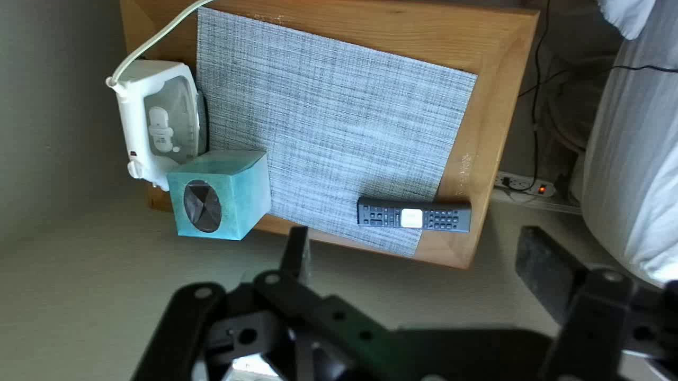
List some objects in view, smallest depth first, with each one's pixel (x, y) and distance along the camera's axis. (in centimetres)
- teal tissue box: [222, 194]; 60.3 cm
- black remote control: [456, 217]; 63.0 cm
- white alarm clock: [160, 103]; 64.3 cm
- gray woven placemat: [337, 123]; 64.5 cm
- white bedding: [629, 200]; 71.3 cm
- white power strip: [541, 188]; 120.2 cm

